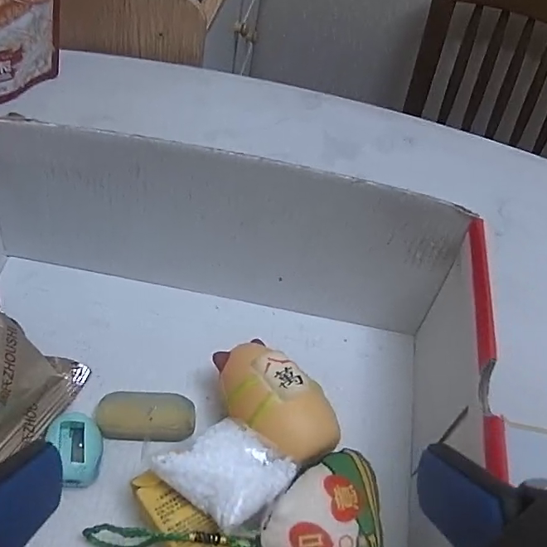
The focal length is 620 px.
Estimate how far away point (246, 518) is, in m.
0.264
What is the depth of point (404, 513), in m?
0.318
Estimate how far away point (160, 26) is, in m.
0.555
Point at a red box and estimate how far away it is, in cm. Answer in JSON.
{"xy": [482, 294], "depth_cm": 28.3}
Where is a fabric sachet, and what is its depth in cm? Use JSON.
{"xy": [331, 538], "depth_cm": 26.1}
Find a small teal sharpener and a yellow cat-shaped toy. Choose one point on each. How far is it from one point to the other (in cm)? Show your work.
Small teal sharpener: at (78, 447), depth ≈ 30.6 cm
Yellow cat-shaped toy: at (277, 397), depth ≈ 30.0 cm
Difference across the image ≈ 10.5 cm
Depth difference = 30.6 − 30.0 = 0.6 cm
Distance = √(difference across the image² + depth difference²) = √(10.5² + 0.6²) = 10.5 cm
